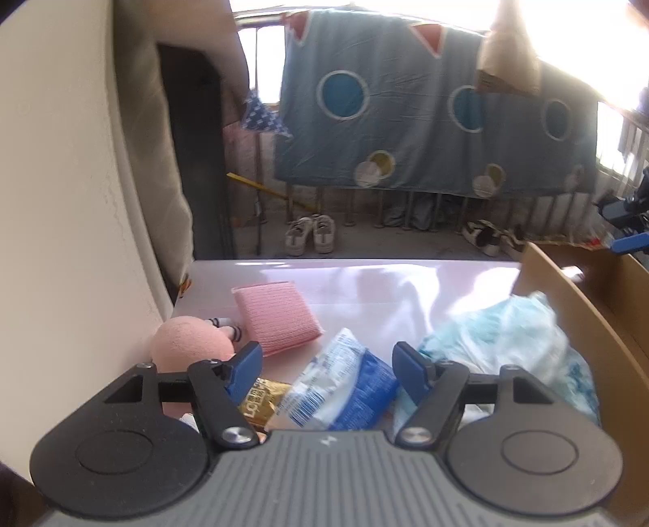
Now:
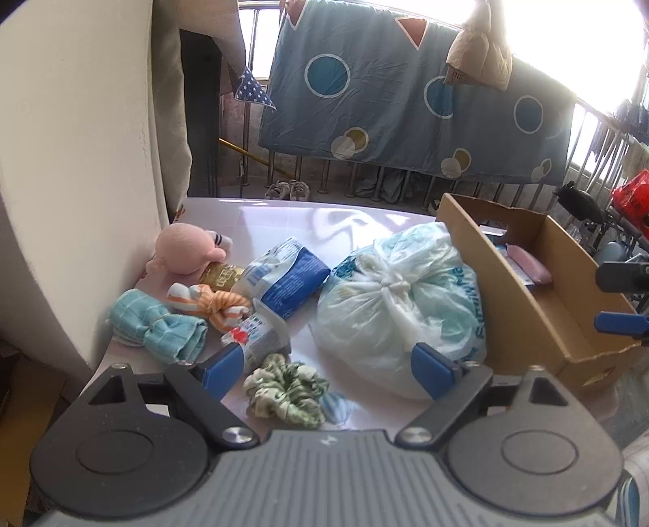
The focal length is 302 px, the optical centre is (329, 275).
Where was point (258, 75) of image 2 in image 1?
[266, 100]
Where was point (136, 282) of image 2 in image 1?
hidden
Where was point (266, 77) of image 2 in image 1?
[275, 102]
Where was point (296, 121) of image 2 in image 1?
[313, 148]
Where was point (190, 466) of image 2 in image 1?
on the gripper
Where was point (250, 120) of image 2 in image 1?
[262, 151]
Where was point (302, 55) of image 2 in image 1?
[312, 74]
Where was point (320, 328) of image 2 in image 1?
hidden
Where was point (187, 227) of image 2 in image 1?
[191, 327]
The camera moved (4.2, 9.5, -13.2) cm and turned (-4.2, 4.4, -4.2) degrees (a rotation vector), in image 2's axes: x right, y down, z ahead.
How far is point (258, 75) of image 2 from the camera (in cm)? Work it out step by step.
In image 1: (266, 100)
Lens distortion: too large to triangulate
Depth by eye ~ 122.6 cm
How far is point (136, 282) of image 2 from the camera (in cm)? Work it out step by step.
In image 1: hidden, so can't triangulate
Depth by eye ~ 41.7 cm
